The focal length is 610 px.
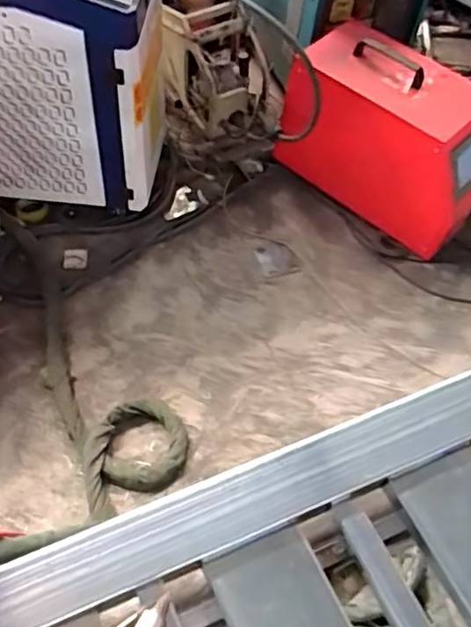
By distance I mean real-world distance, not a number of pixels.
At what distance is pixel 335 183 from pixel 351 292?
0.34 meters

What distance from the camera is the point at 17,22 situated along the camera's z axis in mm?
1230

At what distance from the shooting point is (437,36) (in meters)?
2.40

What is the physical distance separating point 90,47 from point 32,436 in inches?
34.35

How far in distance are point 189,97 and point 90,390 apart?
36.93 inches

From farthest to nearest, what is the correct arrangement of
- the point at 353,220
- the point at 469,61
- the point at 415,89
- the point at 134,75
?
1. the point at 469,61
2. the point at 353,220
3. the point at 415,89
4. the point at 134,75

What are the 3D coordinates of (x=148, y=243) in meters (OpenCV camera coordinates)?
(-0.252, -0.199, 1.733)

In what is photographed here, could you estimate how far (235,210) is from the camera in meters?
1.85

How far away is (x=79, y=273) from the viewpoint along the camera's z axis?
1643 millimetres

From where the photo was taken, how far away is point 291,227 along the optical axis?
6.052 ft

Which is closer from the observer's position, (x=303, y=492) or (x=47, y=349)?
(x=303, y=492)

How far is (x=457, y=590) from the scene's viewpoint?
0.47 m

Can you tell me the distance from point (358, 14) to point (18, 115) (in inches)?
39.28

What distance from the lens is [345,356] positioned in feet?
5.16

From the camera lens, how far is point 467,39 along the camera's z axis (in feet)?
7.68

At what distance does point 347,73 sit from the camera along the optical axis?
5.375 feet

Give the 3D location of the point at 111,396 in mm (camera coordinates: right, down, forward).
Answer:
(-300, 198, 1439)

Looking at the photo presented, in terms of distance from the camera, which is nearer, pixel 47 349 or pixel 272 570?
pixel 272 570

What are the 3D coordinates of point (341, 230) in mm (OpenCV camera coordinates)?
(298, -241, 1832)

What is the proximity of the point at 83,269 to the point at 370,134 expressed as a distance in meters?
0.84

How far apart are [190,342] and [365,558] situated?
1.11 meters

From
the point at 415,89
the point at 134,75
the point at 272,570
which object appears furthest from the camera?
the point at 415,89

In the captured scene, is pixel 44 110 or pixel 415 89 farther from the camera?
pixel 415 89
